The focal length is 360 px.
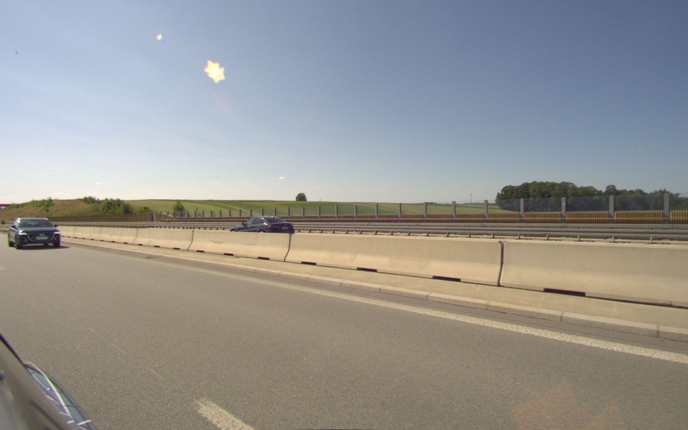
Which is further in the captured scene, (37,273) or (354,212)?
(354,212)

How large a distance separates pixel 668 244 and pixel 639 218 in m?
1.52

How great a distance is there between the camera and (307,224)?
102 ft

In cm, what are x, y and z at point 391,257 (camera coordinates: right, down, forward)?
(120, 97, 820)

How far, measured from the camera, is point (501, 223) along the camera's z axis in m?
20.6

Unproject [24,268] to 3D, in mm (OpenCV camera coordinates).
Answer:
(-10460, 1786, 11912)

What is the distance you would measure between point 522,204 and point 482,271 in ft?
49.5

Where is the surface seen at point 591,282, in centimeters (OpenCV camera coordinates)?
(403, 106, 569)

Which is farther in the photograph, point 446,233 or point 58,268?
point 446,233

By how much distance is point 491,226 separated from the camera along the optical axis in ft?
68.8

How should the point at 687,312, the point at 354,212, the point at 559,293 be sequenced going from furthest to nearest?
the point at 354,212 > the point at 559,293 > the point at 687,312

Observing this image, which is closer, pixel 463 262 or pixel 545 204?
pixel 463 262

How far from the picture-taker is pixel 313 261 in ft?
31.9

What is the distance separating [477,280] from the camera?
6.79m

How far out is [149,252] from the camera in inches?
649

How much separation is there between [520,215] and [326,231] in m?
11.4

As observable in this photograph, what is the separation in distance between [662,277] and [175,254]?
15.5m

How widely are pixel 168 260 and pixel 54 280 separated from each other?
4.02 m

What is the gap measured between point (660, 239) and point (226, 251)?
17.7 m

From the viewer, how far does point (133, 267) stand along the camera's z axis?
12385 mm

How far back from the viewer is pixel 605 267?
18.4 ft

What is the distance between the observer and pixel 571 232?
59.9 ft

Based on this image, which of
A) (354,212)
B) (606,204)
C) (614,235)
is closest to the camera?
(614,235)
